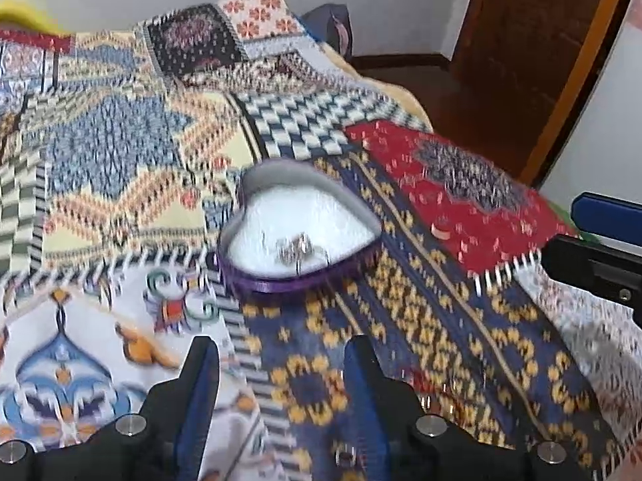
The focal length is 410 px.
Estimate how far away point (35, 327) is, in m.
0.186
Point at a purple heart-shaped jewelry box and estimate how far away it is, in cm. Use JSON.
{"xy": [276, 171], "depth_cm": 27.9}
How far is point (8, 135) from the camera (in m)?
0.362
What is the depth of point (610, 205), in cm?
14.0
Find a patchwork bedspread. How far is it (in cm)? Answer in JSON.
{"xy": [50, 199], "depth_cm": 26.2}
